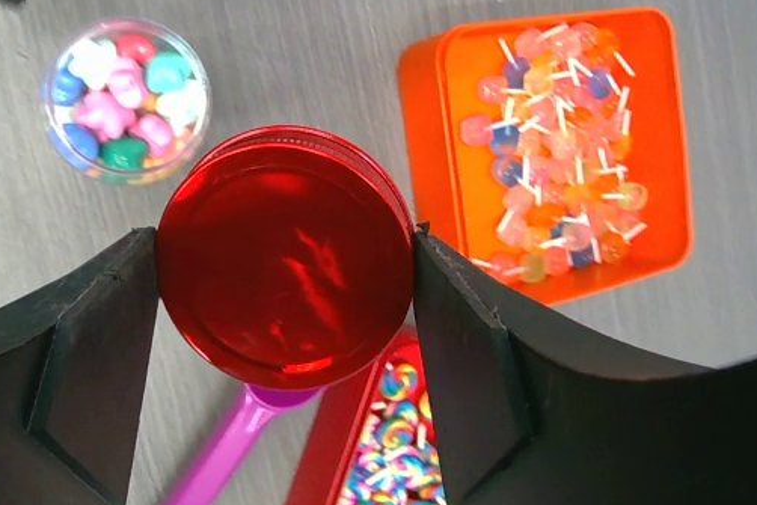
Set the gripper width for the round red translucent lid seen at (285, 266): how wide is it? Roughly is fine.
My estimate is 6cm.
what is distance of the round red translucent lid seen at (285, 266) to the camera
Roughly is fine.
14cm.
